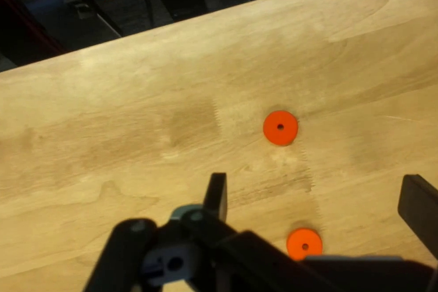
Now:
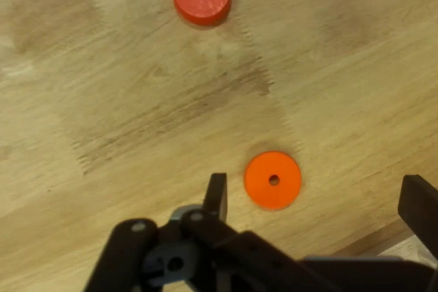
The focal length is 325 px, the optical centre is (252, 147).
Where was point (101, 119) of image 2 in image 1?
hidden
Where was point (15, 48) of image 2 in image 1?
[170, 143]
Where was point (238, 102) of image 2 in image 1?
[291, 194]
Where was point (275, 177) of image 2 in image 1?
[306, 245]
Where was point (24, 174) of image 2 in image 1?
[163, 215]
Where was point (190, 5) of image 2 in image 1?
[272, 132]
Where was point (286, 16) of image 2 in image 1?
[329, 145]
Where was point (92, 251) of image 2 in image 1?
hidden
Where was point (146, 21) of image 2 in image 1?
[244, 137]
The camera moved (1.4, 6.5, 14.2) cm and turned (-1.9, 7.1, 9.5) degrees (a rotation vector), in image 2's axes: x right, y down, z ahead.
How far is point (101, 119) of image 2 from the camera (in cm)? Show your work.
In image 1: hidden, so can't triangulate
Estimated depth ≈ 20.7 cm
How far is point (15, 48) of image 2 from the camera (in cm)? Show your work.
In image 1: (170, 143)
Lens distortion: small
Without the rotation = (170, 143) rotated by (1.9, -7.1, -9.5) degrees = (125, 149)
Shift in x = 125 - 15 = 110 px
Pixels from centre = 125 - 252 = -127 px
Depth = (focal length · move right - pixels from centre · move ahead) / shift = (325 · 1.4 - (-127) · 14.2) / 110 = (455 - (-1803.4)) / 110 = 2258.4 / 110 = 20.5 cm
